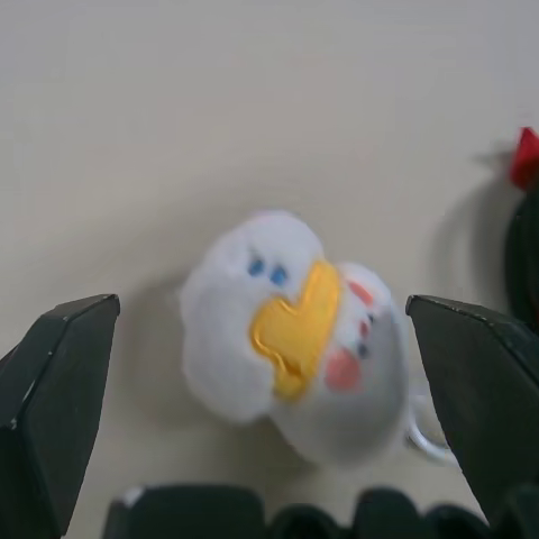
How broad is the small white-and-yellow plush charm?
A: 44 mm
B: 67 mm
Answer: B
